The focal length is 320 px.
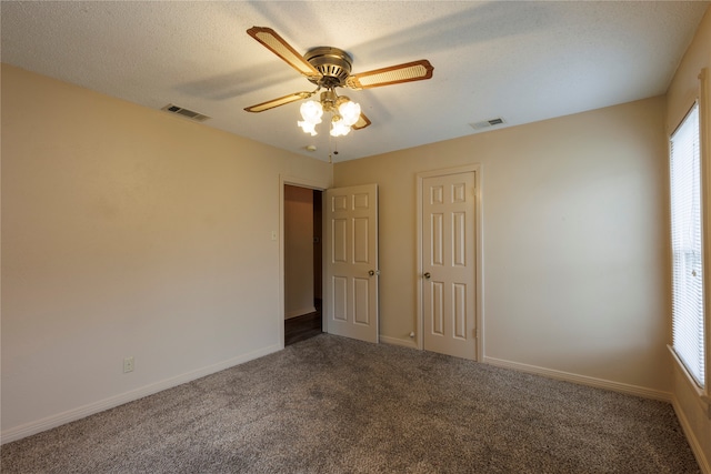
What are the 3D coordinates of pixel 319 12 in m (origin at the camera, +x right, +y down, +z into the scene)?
(-0.18, -1.14, 1.62)

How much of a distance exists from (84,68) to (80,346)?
6.47 ft

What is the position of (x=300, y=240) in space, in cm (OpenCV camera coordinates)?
(-99, 6, 573)

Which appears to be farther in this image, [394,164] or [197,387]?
[394,164]

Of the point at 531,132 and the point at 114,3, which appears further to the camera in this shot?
the point at 531,132

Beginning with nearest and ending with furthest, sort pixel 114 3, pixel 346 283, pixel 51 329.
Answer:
pixel 114 3 < pixel 51 329 < pixel 346 283

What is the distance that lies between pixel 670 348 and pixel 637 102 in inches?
77.0

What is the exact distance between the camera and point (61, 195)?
2.29m

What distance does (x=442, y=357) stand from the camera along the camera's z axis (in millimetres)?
3492

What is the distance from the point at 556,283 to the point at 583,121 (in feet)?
4.84

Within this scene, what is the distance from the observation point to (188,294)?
3.01 m

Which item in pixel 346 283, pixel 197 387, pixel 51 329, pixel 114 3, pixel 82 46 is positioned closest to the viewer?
pixel 114 3

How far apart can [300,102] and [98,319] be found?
2317 millimetres

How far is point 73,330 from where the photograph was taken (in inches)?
92.1

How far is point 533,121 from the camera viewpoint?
3.06 metres

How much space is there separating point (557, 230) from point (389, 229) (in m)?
1.80

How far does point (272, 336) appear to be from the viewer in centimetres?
374

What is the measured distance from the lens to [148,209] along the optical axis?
2746 millimetres

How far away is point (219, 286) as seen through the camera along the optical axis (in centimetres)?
325

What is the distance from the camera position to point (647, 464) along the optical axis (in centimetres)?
184

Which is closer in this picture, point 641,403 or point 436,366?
point 641,403

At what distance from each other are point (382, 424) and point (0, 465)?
89.6 inches

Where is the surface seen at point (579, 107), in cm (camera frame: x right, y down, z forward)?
(192, -112, 275)
